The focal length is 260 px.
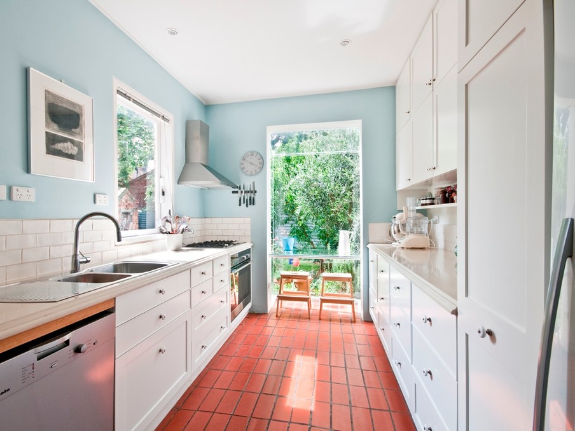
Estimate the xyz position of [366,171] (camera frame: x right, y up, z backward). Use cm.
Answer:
(96, 54, -320)

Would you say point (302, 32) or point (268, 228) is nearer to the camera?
point (302, 32)

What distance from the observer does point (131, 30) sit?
211cm

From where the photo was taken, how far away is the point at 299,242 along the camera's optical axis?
346 centimetres

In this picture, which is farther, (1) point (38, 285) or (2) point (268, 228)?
(2) point (268, 228)

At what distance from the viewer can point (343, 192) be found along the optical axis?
3342 mm

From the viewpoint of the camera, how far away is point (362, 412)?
1706 mm

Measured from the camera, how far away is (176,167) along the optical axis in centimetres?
291

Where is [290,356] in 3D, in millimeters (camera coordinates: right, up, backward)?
(23, -1275, -2362)

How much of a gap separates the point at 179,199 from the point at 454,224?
2788mm

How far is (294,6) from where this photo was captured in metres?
1.90

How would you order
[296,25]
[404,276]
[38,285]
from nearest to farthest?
[38,285], [404,276], [296,25]

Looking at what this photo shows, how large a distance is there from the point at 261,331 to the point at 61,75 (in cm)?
274

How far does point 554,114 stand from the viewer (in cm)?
53

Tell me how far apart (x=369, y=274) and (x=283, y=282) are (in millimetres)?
1067

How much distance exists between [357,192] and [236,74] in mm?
1960

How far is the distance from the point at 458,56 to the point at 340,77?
2.14m

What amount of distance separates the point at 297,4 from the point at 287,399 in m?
2.81

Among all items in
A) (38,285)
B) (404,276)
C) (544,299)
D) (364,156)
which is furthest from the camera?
(364,156)

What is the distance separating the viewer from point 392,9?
196 cm

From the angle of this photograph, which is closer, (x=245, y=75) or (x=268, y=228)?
(x=245, y=75)

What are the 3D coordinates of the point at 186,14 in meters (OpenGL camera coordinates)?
(-0.76, 1.51, -1.95)

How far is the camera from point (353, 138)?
10.9 ft
